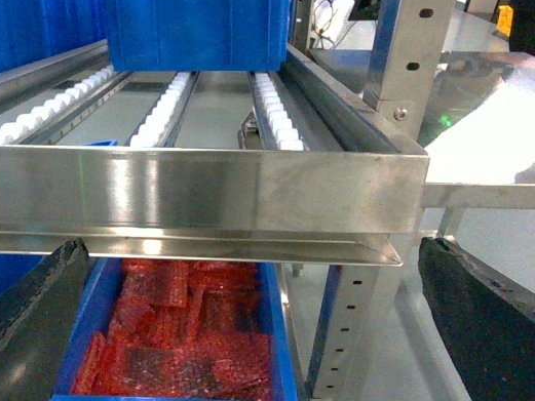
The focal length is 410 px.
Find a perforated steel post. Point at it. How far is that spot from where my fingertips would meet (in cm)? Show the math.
Where the fingertips would meet: at (249, 254), depth: about 10.1 cm
Perforated steel post: at (412, 22), depth: about 38.9 cm
Ahead = object depth - fingertip depth = 38.9 - 10.1 = 28.8 cm
Right of the fingertips: about 18.1 cm
Down from the fingertips: about -15.6 cm
Distance = sqrt(ahead^2 + right^2 + down^2) = sqrt(28.8^2 + 18.1^2 + (-15.6)^2) = 37.4 cm
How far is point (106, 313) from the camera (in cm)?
82.3
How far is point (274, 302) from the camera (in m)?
0.738
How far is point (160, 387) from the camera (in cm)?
66.9
